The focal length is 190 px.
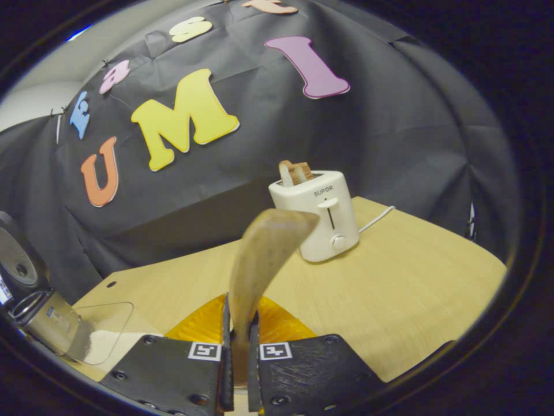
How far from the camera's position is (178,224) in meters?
0.595

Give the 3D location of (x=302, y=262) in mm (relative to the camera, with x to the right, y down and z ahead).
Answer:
(54, 121, 369)

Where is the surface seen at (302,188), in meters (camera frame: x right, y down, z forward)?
(0.045, -0.040, 0.328)

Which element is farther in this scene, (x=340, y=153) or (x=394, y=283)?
(x=340, y=153)

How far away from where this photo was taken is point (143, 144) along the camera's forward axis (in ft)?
1.727

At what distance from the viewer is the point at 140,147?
0.530m

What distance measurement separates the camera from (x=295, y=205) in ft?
1.068

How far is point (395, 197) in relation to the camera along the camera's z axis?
0.564 m

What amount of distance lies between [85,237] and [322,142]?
4.156 ft

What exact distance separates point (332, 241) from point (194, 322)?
0.992 ft

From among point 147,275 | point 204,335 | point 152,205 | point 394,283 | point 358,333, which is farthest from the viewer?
point 152,205

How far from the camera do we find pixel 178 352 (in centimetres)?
4.8

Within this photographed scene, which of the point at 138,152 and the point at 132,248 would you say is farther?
the point at 132,248

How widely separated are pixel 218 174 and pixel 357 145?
440 mm

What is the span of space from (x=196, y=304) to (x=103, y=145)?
2.739 ft

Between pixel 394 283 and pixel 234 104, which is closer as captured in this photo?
pixel 394 283

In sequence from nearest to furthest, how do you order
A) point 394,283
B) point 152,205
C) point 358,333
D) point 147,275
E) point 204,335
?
point 204,335 → point 358,333 → point 394,283 → point 147,275 → point 152,205

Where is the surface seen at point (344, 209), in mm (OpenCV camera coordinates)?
(128, 0, 342)

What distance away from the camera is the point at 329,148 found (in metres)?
0.536

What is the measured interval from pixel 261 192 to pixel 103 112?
864mm

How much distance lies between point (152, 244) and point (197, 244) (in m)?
0.217

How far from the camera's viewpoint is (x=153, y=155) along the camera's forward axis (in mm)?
532

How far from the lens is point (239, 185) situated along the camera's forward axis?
55.3 centimetres
